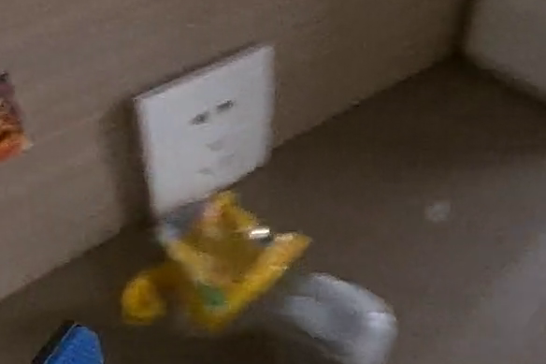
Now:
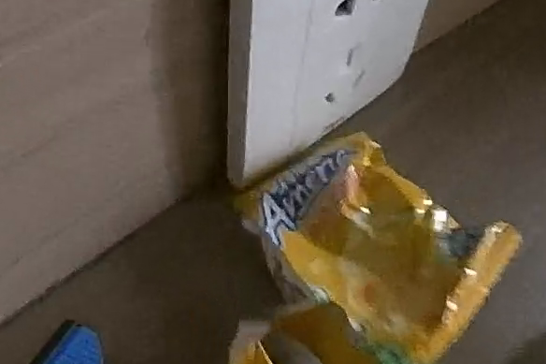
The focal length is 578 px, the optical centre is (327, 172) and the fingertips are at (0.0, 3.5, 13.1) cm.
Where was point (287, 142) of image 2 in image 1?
[183, 195]
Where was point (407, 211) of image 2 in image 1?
[236, 228]
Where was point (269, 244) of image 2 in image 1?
[171, 248]
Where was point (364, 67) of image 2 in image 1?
[231, 152]
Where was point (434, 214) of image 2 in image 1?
[254, 230]
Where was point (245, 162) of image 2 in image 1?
[157, 205]
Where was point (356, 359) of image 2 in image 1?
[202, 301]
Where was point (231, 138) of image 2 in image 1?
[149, 192]
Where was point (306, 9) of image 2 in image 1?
[173, 123]
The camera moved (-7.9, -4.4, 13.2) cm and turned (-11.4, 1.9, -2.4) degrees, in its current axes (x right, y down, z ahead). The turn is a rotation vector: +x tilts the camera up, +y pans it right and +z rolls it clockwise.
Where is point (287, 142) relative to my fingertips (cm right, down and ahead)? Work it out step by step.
Match in image 1: (183, 195)
Lens distortion: small
Without the rotation = (183, 195) rotated by (11.4, -1.9, 2.4) degrees = (162, 72)
Disparity in x = 162 - 287 = -125 px
Pixels from centre = 162 - 327 = -165 px
Depth = (focal length × move right - pixels from centre × move ahead) / disparity = (578 × (-7.9) - (-165) × 13.2) / (-125) = (-4566.2 - (-2178)) / (-125) = -2388.2 / (-125) = 19.1 cm
Right of the camera = (x - centre x) × depth / focal length = (287 - 327) × 19.1 / 578 = -1.3 cm
Down from the camera = (y - centre y) × depth / focal length = (142 - 172) × 19.1 / 578 = -1.0 cm
From the fingertips = (right, down, depth) - fingertips = (-1.3, -1.0, 19.1) - (0.0, 3.5, 13.1) = (-1.3, -4.5, 6.0) cm
If I closed now, would that point be between the fingertips? no
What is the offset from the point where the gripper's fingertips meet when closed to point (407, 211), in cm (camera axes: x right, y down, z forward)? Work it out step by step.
Match in image 1: (236, 228)
Lens distortion: small
Without the rotation = (236, 228) rotated by (11.4, -1.9, 2.4) degrees = (216, 108)
Disparity in x = 216 - 407 = -191 px
Pixels from centre = 216 - 327 = -111 px
Depth = (focal length × move right - pixels from centre × move ahead) / disparity = (578 × (-7.9) - (-111) × 13.2) / (-191) = (-4566.2 - (-1465.2)) / (-191) = -3101 / (-191) = 16.2 cm
Right of the camera = (x - centre x) × depth / focal length = (407 - 327) × 16.2 / 578 = 2.2 cm
Down from the camera = (y - centre y) × depth / focal length = (211 - 172) × 16.2 / 578 = 1.1 cm
From the fingertips = (right, down, depth) - fingertips = (2.2, 1.1, 16.2) - (0.0, 3.5, 13.1) = (2.2, -2.4, 3.1) cm
If I closed now, would that point be between the fingertips? no
